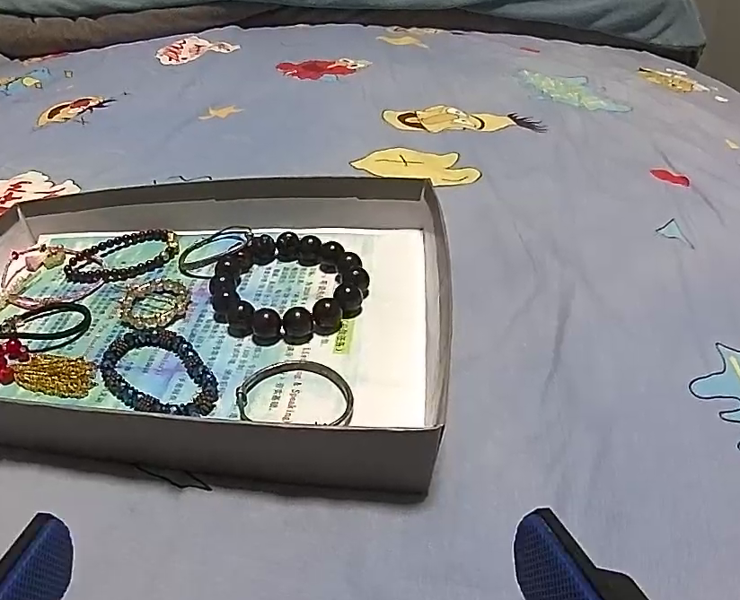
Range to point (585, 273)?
29.9 cm
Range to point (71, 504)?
17.4 cm
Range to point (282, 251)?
31.2 cm
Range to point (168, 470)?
19.0 cm
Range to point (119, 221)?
34.3 cm
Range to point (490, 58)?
78.6 cm
